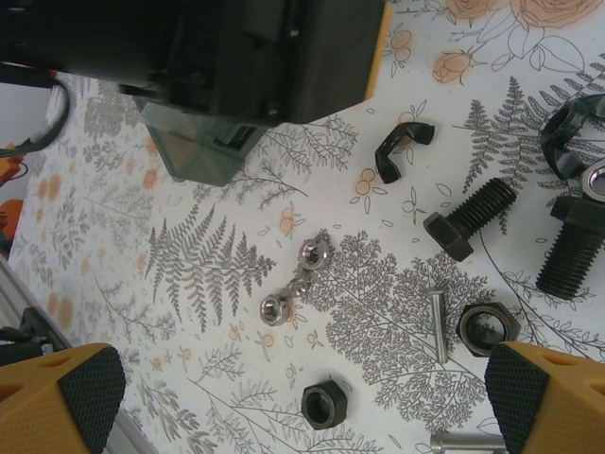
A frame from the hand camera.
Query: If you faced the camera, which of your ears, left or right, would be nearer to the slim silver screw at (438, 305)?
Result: left
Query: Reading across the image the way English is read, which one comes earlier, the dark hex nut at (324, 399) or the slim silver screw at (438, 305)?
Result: the dark hex nut
